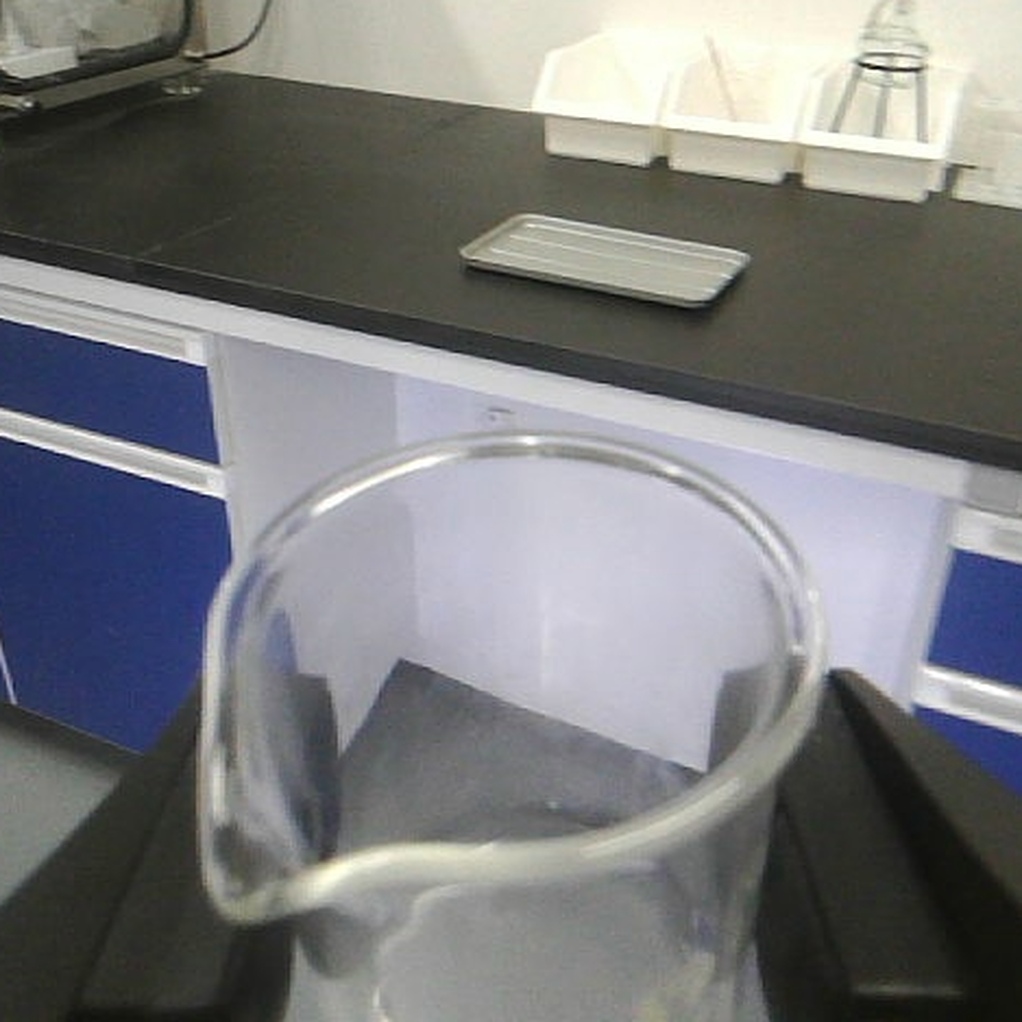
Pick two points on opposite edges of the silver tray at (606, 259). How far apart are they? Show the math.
Physical size ~ 24.4 cm
Endpoints: (480, 236), (729, 282)
Size in the image = sqrt((729 - 480)**2 + (282 - 236)**2) = 253 px
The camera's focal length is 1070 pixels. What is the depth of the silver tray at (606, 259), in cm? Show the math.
Depth = focal length * physical size / size in the image = 1070 * 24.4 / 253 = 103.2 cm
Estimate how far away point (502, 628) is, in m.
0.134
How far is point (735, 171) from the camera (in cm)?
126.0
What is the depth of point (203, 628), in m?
1.201
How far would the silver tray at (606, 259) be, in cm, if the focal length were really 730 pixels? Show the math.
Depth = focal length * physical size / size in the image = 730 * 24.4 / 253 = 70.4 cm
